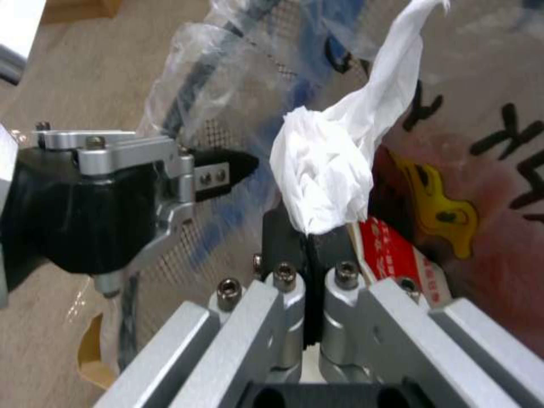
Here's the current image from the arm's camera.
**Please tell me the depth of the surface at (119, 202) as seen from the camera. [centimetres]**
11.0 centimetres

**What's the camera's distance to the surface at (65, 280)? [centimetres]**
59.2 centimetres

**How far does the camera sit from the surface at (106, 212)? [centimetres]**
10.5 centimetres

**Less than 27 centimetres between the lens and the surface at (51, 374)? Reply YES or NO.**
NO

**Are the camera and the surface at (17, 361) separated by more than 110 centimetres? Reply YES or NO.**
NO

